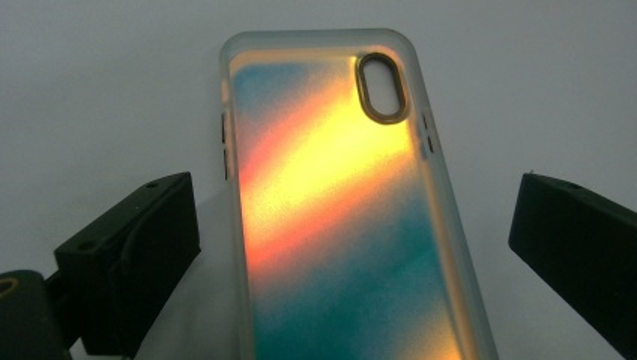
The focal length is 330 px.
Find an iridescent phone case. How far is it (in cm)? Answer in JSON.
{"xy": [359, 288], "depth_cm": 10.7}
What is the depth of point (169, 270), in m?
0.074
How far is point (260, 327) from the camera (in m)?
0.099
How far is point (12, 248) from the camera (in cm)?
9.5
